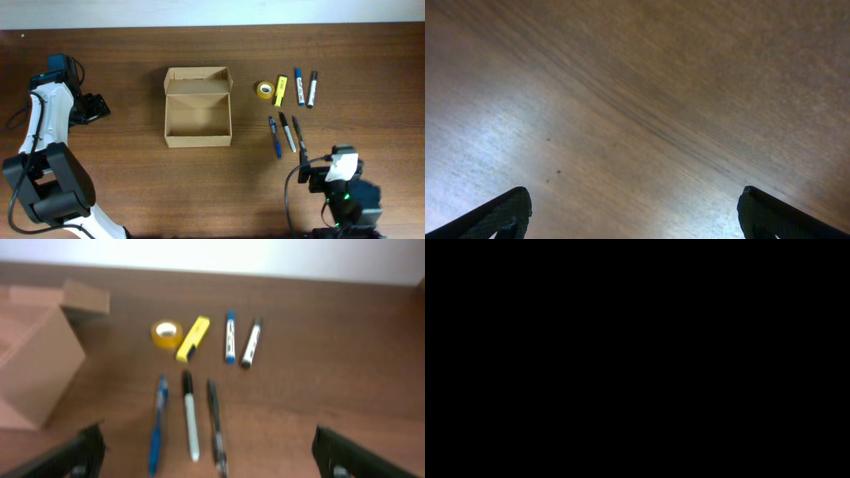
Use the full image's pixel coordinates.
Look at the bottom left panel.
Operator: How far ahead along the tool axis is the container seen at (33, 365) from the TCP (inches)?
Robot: around 6.0 in
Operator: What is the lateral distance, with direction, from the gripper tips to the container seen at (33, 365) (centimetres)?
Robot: left 21.1 cm
